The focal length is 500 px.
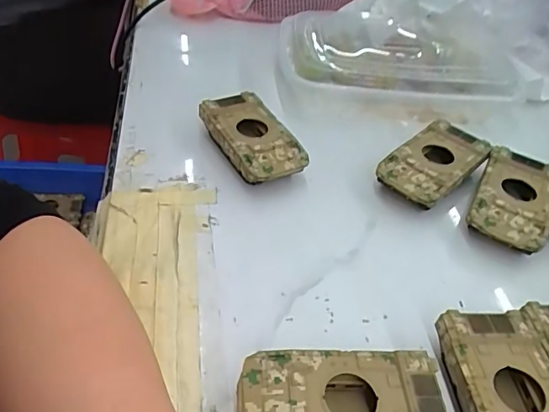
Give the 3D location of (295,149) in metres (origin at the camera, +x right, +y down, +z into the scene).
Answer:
(0.016, -0.042, 0.373)

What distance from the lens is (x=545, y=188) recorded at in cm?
37.3

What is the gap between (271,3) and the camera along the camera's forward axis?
58.7cm

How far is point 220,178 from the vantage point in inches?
14.56

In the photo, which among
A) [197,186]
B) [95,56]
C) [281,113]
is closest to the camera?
[197,186]

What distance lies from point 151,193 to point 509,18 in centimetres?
37.0

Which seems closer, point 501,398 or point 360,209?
point 501,398

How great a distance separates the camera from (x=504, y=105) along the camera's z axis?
451 mm

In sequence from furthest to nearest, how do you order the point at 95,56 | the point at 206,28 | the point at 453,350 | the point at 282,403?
the point at 95,56 > the point at 206,28 > the point at 453,350 > the point at 282,403

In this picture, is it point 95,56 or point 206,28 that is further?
point 95,56

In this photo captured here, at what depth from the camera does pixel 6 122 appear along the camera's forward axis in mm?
864

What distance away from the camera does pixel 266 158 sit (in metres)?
0.363

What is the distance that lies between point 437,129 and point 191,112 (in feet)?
0.668

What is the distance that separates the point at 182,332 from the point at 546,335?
199 millimetres

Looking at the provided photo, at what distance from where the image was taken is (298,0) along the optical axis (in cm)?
60.9

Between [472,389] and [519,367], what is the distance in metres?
0.032

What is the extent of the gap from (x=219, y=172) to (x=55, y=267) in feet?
0.537

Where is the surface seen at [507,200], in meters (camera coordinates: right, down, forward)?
(0.163, -0.004, 0.359)

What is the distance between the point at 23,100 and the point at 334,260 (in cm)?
74.2

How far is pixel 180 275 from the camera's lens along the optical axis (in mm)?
305

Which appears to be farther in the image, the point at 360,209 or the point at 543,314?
the point at 360,209

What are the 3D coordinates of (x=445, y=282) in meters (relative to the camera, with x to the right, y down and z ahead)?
(0.113, 0.050, 0.336)

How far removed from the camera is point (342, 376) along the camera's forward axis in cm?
24.9
